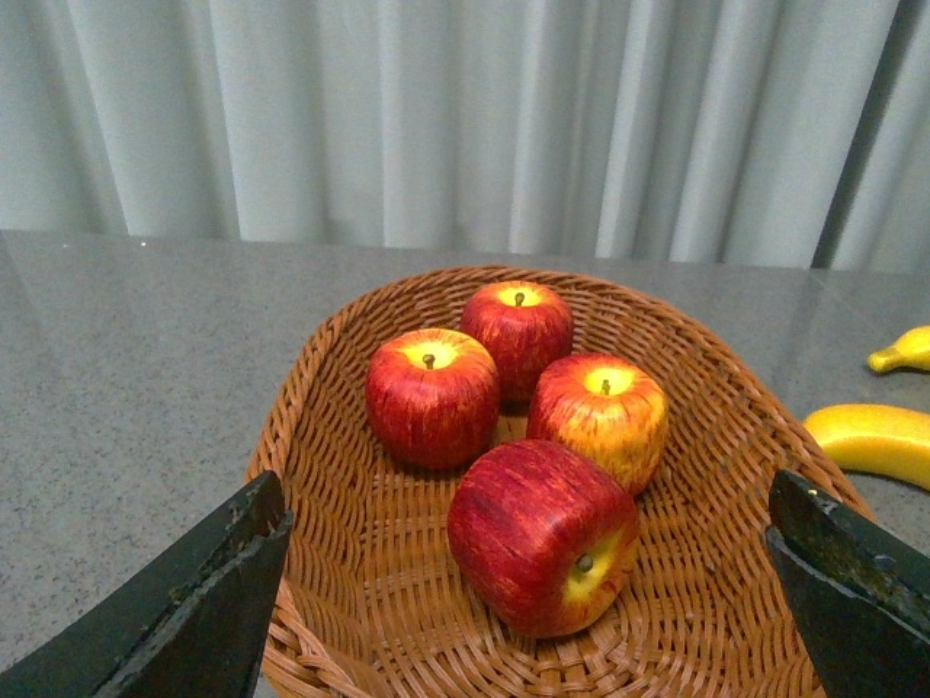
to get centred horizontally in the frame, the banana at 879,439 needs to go left.
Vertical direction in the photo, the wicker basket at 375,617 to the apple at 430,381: up.
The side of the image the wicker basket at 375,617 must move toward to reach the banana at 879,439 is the right.
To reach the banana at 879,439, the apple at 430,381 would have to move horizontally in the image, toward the right.
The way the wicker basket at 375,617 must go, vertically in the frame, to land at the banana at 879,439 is up.
